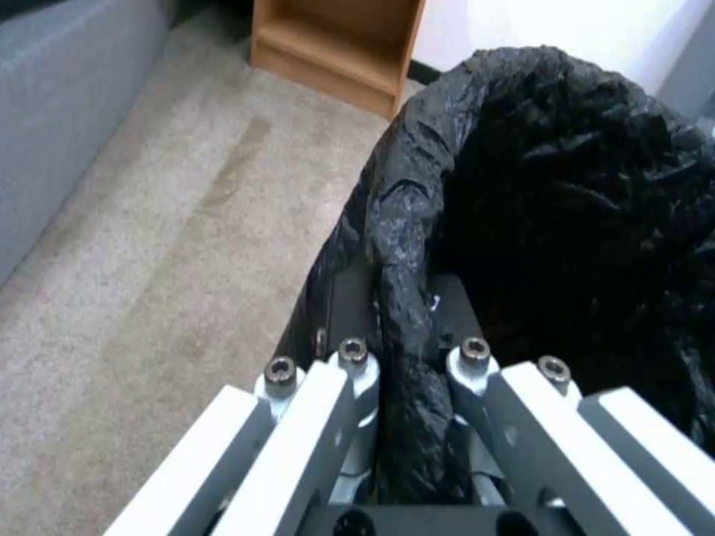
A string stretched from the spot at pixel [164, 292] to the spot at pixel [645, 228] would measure 486 millimeters.
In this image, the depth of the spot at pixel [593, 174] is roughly 186 millimeters.
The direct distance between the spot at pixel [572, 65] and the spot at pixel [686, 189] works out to 81 millimeters.
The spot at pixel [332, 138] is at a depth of 827 millimeters.
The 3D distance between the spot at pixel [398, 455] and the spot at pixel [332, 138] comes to 787 millimeters.
